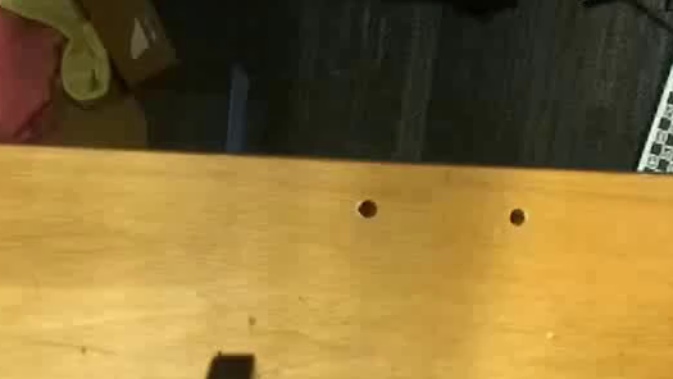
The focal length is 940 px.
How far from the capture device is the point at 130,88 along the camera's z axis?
1.295m

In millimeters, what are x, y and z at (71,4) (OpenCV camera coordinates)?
(-345, -239, 1243)

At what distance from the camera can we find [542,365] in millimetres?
505

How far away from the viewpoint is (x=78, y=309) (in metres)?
0.452

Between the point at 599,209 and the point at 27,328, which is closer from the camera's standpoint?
the point at 27,328

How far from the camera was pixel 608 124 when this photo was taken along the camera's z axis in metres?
1.471

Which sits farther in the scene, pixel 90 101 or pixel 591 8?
pixel 591 8

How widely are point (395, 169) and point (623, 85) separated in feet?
3.555

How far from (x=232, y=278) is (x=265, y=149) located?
910 millimetres

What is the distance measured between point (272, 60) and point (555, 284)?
908 mm

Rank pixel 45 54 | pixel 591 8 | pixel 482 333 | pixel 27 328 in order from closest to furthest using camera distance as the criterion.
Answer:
pixel 27 328
pixel 482 333
pixel 45 54
pixel 591 8

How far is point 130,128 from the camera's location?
1293 millimetres

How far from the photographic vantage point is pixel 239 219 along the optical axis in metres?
0.464

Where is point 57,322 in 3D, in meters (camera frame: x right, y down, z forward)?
(-0.135, 0.064, 0.450)

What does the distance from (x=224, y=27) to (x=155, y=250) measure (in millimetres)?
918

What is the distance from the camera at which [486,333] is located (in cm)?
49.7

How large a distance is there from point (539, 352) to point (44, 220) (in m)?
0.265

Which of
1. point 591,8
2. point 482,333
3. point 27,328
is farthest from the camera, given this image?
point 591,8

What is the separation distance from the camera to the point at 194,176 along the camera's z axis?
45.8cm

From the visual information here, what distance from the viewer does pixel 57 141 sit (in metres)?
1.269

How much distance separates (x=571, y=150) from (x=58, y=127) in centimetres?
76.1

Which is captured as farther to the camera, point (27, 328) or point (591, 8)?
point (591, 8)

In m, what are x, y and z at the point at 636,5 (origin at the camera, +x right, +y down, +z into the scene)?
(0.457, -0.279, 1.463)
